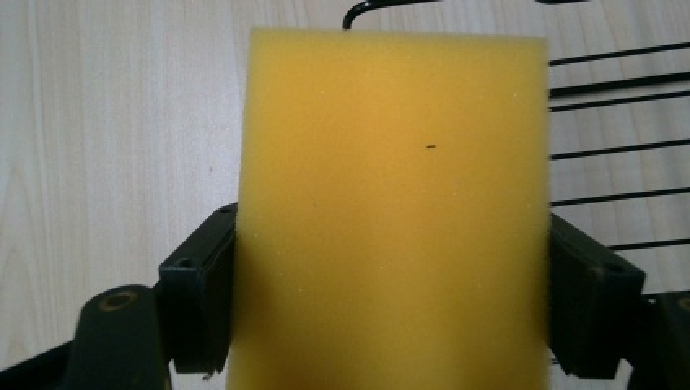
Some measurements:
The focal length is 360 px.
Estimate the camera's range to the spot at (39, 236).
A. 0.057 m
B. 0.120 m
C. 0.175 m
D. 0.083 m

C.

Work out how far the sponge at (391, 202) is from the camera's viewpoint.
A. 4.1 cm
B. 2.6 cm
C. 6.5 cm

C.

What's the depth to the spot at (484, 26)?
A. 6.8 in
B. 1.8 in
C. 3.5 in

A.

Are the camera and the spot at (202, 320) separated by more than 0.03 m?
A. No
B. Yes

B.

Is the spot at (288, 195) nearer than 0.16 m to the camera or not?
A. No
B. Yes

B.

